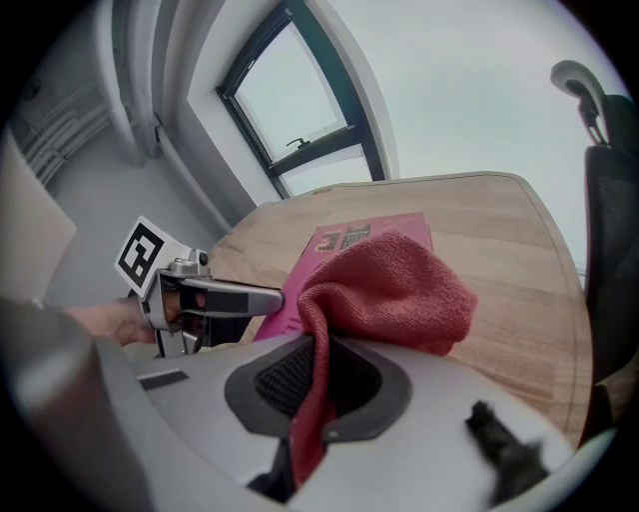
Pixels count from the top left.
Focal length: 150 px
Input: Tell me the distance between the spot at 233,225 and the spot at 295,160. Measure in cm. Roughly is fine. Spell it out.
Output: One hundred eight centimetres
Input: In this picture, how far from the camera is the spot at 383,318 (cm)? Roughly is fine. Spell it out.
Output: Eight centimetres
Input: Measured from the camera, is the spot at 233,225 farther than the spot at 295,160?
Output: Yep
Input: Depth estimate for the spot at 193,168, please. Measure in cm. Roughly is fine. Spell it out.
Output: One hundred eighteen centimetres
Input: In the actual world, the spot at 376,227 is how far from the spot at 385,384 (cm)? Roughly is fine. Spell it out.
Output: Seventeen centimetres
